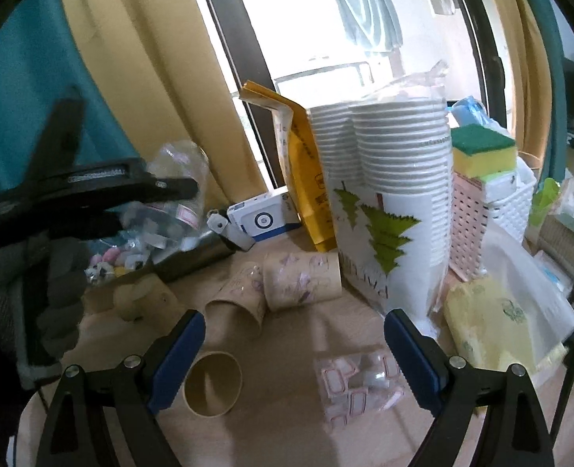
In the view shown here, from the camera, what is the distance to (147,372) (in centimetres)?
6.2

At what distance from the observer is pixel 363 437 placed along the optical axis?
144 millimetres

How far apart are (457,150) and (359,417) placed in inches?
9.46

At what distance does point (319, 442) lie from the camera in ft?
0.499

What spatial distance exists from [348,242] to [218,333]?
209 millimetres

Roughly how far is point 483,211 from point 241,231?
1.200 ft

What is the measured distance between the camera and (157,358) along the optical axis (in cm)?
7.0

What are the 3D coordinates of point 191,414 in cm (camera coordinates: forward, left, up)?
(20.3, 11.1, -20.2)

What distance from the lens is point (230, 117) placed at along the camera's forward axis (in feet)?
1.199

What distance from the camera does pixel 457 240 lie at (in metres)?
0.205

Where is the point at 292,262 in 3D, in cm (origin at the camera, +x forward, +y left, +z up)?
(28.3, -0.6, -3.4)

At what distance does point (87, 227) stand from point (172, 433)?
0.239 metres

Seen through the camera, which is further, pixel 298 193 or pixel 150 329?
pixel 150 329

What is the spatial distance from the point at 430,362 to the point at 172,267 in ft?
1.486

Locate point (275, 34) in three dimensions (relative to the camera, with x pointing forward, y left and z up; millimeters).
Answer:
(1209, 89, 1315)

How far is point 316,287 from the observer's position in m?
0.278

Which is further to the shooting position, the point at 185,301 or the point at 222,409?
the point at 185,301

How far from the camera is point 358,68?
1322 mm

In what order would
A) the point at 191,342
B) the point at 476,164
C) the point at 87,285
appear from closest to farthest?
the point at 191,342
the point at 476,164
the point at 87,285

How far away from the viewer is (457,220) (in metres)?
0.195

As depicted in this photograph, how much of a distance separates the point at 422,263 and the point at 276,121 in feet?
0.899

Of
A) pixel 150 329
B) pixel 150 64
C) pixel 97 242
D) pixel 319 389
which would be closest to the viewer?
pixel 319 389
